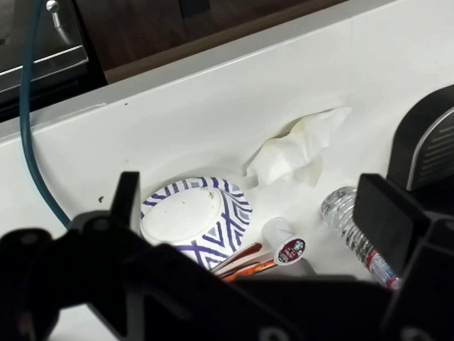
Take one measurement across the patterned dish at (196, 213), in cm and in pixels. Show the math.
Real span ~ 12.3 cm
Opposite edges: (152, 195), (242, 236)
Apparent span = sqrt((242 - 152)**2 + (236 - 195)**2) = 99 px
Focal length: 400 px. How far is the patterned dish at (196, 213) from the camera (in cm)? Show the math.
Distance from the camera = focal length * real span / apparent span = 400 * 12.3 / 99 = 49.7 cm
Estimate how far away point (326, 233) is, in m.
0.591
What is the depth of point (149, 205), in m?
0.462
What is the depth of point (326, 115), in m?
0.457
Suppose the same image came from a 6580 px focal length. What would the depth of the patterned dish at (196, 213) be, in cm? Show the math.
Distance from the camera = focal length * real span / apparent span = 6580 * 12.3 / 99 = 817.5 cm
